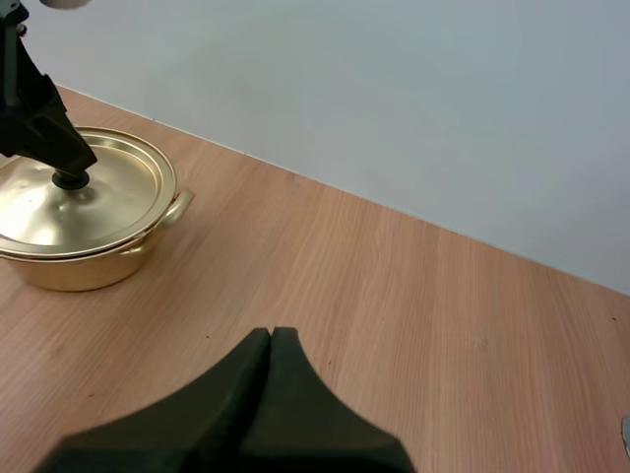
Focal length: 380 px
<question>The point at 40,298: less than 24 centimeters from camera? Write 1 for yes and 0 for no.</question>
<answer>0</answer>
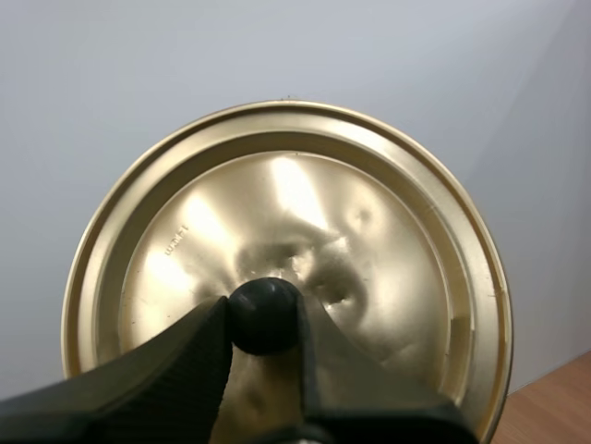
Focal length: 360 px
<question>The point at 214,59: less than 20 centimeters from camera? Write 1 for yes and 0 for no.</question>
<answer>0</answer>
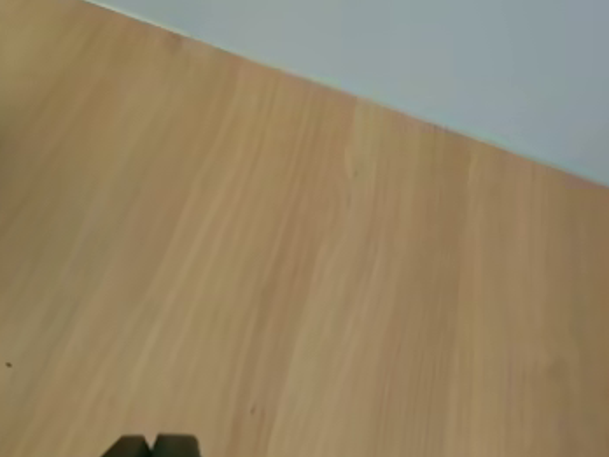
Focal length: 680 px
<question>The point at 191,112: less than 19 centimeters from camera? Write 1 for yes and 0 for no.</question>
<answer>0</answer>
